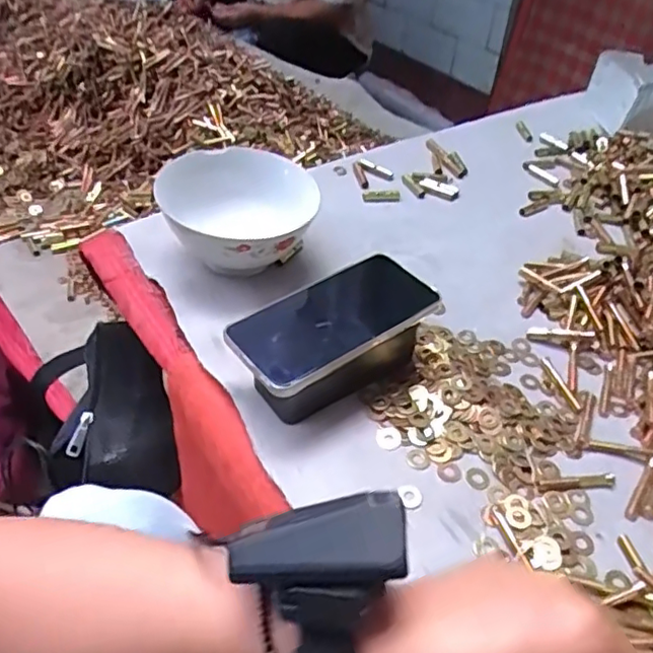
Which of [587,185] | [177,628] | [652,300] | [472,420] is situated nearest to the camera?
[177,628]

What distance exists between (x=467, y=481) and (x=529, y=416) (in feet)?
0.271

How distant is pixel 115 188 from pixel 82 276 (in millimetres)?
214

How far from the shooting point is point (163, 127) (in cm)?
97.2

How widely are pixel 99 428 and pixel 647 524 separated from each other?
0.476 metres

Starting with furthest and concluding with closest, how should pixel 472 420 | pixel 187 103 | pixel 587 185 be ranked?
1. pixel 187 103
2. pixel 587 185
3. pixel 472 420

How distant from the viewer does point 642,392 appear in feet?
1.634

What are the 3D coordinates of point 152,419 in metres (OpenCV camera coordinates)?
(-0.180, 0.096, 0.629)

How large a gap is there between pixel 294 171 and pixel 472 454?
1.009ft

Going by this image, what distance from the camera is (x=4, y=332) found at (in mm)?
806

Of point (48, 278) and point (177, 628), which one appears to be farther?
point (48, 278)

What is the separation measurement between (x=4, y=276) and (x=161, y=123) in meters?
0.339

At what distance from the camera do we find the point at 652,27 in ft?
5.359

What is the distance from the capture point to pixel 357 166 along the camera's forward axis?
73.0 cm

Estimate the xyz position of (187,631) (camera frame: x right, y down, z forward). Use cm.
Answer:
(-5.7, 12.5, 25.0)

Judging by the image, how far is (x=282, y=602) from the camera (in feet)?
0.776

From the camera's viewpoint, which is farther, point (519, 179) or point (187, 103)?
point (187, 103)

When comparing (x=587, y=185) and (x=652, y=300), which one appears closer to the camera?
(x=652, y=300)

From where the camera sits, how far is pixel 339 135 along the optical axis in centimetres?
124.4

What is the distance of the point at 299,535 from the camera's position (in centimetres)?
23.7

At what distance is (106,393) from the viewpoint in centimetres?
62.4

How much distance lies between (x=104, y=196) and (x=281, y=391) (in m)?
0.717

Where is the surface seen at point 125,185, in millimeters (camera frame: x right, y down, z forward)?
(-332, -233, 1003)
